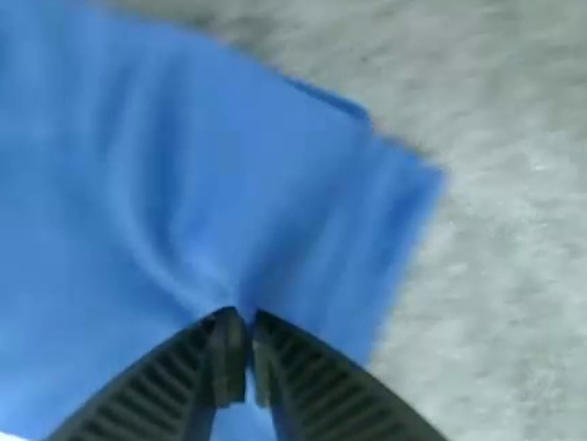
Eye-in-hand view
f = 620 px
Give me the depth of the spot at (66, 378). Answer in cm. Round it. Approximately 15 centimetres
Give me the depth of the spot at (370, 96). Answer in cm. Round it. Approximately 15 centimetres
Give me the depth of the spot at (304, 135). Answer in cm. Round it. Approximately 14 centimetres
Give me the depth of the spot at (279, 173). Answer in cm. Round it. Approximately 14 centimetres
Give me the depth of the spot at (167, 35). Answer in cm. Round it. Approximately 14 centimetres
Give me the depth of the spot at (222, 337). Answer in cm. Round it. Approximately 12 centimetres
